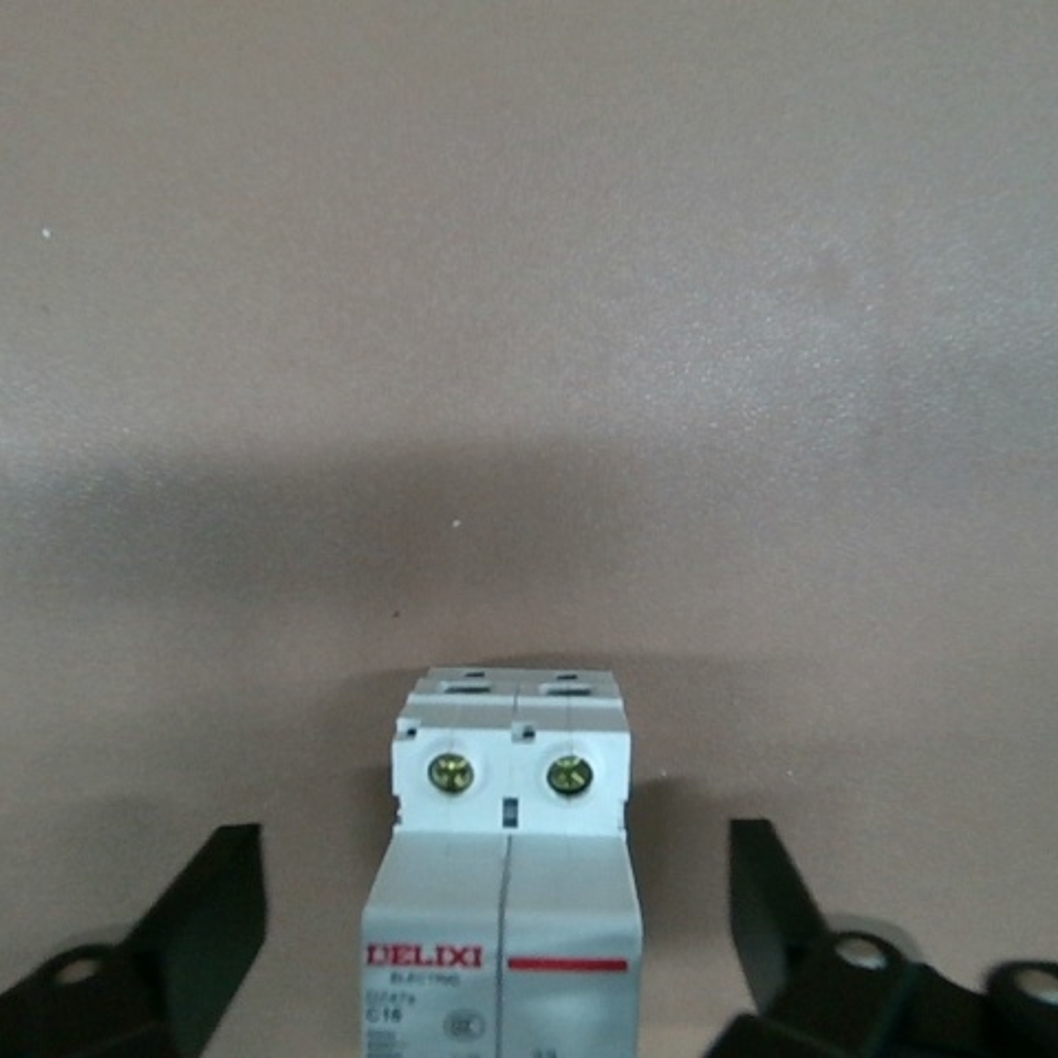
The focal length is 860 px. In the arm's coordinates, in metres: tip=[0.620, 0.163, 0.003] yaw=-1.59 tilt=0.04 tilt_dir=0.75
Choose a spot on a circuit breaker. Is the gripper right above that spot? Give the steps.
Circuit breaker: pixel (499, 924)
Going straight down, the gripper lands at: (495, 842)
Gap right in the picture ≈ 0.006 m
Gap up in the picture ≈ 0.013 m, ignoring height (the point only appears below the landing spot because of the viewpoint)
Picture right, in the arm's axes = (cos(yaw), sin(yaw)) = (cos(-1.59), sin(-1.59)) = (-0.019, -1.000)
Picture up, in the arm's axes = (-sin(yaw), cos(yaw)) = (1.000, -0.019)
Move = gap right · picture right + gap up · picture up = 0.006 · (-0.019, -1.000) + 0.013 · (1.000, -0.019) = (0.013, -0.006) m
New position = tip + move = (0.620, 0.163) + (0.013, -0.006) = (0.633, 0.157) m
Distance to move = √(0.013² + (-0.006)²) = 0.014 m
Lined up (within 0.02 m)? 0.014 < 0.02, so yes
